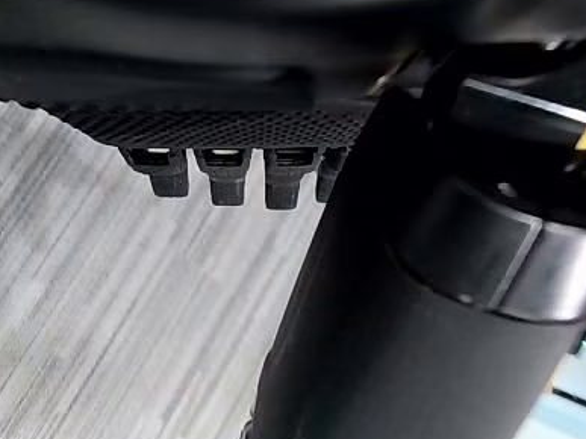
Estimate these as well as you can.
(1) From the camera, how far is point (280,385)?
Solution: About 7.5 cm.
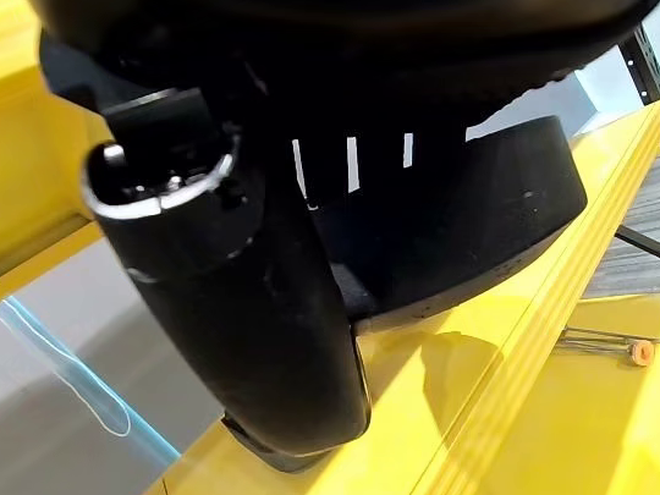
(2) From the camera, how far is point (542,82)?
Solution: About 5.6 cm.
